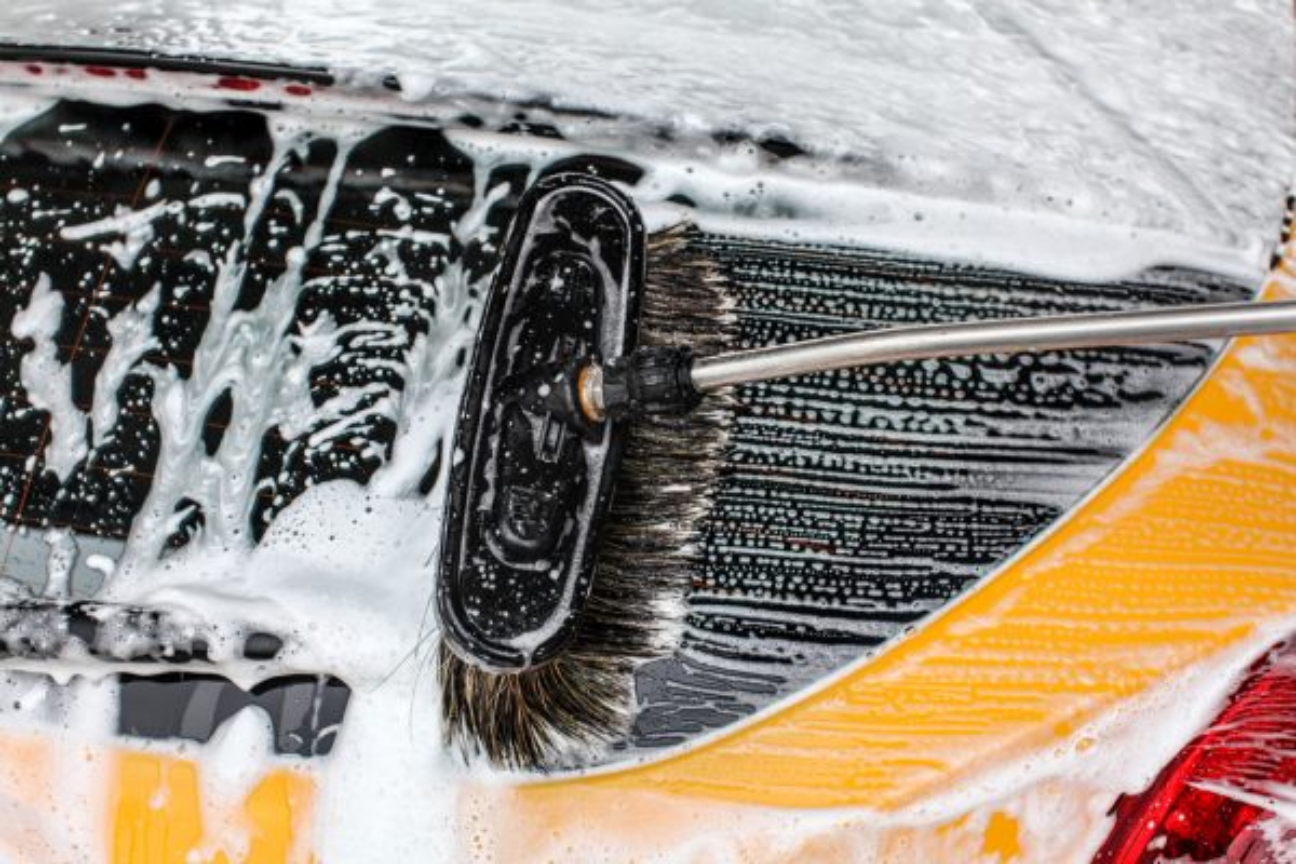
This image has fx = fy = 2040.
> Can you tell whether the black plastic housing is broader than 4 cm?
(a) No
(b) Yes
b
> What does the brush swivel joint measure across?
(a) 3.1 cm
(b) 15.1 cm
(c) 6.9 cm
a
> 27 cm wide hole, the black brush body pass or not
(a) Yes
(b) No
a
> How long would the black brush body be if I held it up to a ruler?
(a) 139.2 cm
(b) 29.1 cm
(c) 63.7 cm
b
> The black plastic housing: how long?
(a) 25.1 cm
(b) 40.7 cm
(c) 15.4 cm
a
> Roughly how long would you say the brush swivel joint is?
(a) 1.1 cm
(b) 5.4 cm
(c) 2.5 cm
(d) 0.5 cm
b
